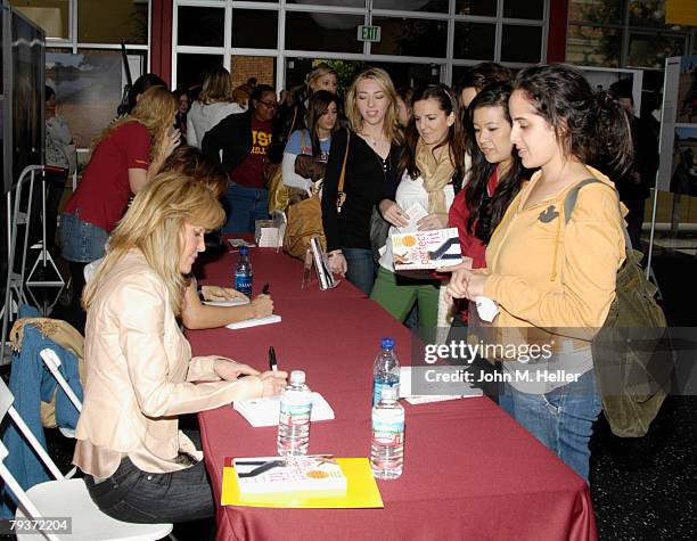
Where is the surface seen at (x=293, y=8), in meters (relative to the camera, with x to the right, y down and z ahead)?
(-0.71, -3.39, 11.78)

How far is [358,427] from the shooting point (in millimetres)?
2234

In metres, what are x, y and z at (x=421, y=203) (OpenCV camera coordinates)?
(0.33, -0.30, 4.05)

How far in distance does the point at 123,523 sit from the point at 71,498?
0.24 metres

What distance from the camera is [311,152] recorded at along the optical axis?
18.4ft

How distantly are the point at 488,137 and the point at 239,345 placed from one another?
1.13 metres

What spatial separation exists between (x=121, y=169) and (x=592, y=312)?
3.17 metres

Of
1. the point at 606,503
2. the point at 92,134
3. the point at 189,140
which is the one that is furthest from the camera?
the point at 92,134

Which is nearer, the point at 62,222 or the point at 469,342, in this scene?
the point at 469,342

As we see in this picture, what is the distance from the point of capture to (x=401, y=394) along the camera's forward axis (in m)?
2.45

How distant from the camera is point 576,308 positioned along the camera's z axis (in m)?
2.22

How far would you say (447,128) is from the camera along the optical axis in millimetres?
4055

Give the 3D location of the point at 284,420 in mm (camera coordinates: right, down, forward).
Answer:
(-145, 339, 2051)

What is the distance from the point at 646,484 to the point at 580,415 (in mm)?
1800

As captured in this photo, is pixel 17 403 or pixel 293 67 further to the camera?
pixel 293 67

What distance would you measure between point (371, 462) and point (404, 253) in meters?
1.26

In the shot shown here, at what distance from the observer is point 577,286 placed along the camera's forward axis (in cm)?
219

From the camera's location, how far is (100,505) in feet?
7.94

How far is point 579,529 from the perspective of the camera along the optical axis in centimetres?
194

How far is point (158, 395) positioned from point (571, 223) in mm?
1087

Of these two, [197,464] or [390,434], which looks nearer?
[390,434]

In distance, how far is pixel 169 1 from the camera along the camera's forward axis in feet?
37.2

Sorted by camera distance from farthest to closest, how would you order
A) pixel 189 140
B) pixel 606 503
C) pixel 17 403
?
pixel 189 140 > pixel 606 503 > pixel 17 403
